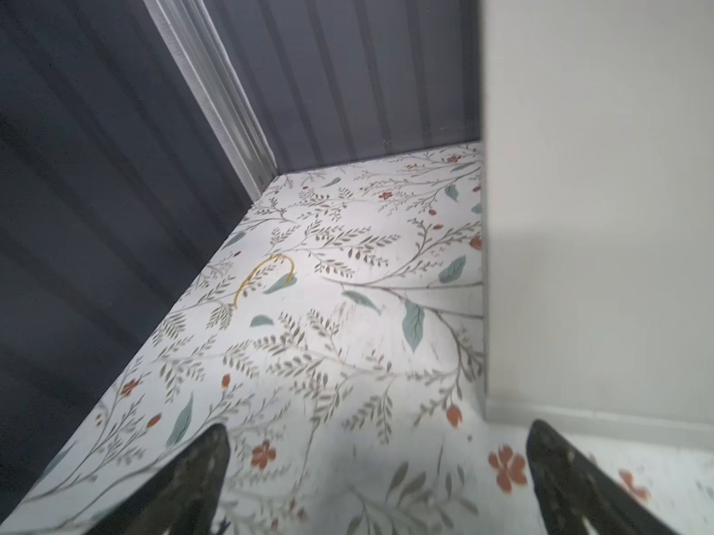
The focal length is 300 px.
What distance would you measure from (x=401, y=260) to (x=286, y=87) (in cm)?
30.9

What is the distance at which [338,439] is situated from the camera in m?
0.17

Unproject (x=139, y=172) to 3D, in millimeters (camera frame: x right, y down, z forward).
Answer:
(-229, -94, 335)

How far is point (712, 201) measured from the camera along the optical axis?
5.7 cm

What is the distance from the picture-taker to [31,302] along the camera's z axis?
0.836 feet

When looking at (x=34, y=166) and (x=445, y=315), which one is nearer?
(x=445, y=315)

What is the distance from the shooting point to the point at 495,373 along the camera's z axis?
120mm

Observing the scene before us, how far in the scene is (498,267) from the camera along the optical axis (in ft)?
0.27

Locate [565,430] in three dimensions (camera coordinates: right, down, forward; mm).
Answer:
(96, 70, 132)

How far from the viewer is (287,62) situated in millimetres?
395

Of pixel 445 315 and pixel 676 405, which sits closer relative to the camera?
pixel 676 405

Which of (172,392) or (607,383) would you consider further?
(172,392)

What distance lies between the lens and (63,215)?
10.85 inches

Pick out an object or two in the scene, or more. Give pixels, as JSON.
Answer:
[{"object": "yellow rubber band", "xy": [281, 256]}]

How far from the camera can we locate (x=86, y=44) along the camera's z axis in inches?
11.68

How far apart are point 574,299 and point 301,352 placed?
0.17 meters

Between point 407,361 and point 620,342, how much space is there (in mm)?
112

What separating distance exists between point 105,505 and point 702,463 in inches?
11.64
